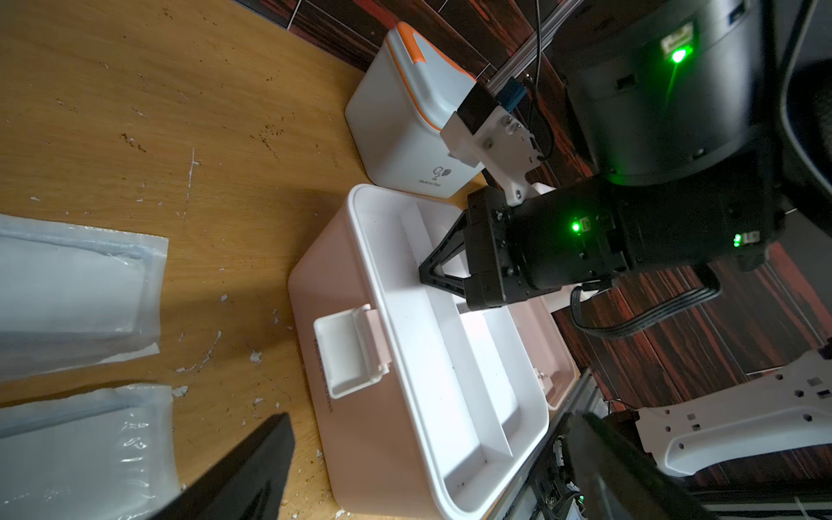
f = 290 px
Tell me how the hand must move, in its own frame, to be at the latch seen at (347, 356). 46 mm left / 36 mm down / 68 mm forward
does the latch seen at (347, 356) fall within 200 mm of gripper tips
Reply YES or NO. YES
